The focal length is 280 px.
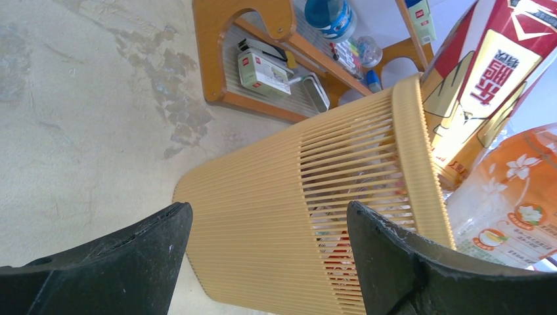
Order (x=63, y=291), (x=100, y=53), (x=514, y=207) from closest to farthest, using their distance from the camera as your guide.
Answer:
(x=63, y=291) → (x=514, y=207) → (x=100, y=53)

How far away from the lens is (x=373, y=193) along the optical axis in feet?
0.69

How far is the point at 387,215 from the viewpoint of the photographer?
20.6cm

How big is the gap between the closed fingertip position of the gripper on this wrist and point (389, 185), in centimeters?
10.2

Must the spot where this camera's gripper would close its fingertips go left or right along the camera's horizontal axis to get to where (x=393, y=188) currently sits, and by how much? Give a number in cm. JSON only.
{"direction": "right", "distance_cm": 8.5}

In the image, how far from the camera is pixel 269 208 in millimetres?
267

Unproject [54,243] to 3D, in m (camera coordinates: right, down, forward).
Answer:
(-0.204, 0.075, 0.250)

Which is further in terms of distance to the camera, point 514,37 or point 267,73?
point 267,73

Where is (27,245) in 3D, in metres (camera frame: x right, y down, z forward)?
(-0.215, 0.071, 0.236)

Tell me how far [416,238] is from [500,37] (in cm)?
17.3

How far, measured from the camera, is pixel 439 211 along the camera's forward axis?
180 millimetres

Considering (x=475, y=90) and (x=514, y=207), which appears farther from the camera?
(x=475, y=90)

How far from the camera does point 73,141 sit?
0.28m

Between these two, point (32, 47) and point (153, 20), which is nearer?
point (32, 47)

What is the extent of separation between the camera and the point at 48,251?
0.808 ft

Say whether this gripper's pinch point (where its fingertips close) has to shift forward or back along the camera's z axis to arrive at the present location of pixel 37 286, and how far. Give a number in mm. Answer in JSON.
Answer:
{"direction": "back", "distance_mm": 94}

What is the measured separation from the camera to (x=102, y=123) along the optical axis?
12.10 inches

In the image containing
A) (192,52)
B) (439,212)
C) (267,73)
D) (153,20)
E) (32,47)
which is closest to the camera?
(439,212)

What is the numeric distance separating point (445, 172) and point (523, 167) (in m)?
0.04

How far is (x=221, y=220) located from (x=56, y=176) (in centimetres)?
16.1

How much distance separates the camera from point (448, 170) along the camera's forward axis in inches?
7.48

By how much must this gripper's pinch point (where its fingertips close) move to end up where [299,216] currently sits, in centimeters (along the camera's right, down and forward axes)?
(2.2, 2.6, 10.0)

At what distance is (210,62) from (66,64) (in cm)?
19.3

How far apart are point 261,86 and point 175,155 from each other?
8.19 inches

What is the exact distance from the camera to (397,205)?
20.0cm

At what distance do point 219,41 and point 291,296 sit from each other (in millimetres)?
367

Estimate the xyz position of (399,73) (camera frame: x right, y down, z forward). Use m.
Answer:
(0.335, -0.249, 0.809)
